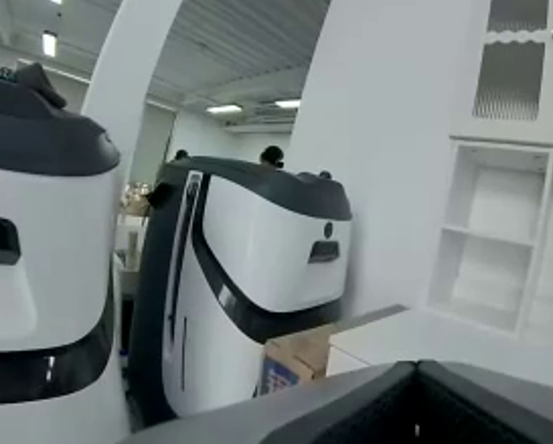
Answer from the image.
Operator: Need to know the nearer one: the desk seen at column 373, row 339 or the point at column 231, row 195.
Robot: the desk seen at column 373, row 339
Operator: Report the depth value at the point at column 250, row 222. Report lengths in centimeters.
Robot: 87.6 cm
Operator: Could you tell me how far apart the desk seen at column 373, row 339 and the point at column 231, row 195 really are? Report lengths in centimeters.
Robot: 55.0 cm
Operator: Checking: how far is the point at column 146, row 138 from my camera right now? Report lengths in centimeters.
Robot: 603.4 cm
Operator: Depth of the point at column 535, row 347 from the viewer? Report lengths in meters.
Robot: 0.502 m
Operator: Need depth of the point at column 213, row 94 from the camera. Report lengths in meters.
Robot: 5.420 m
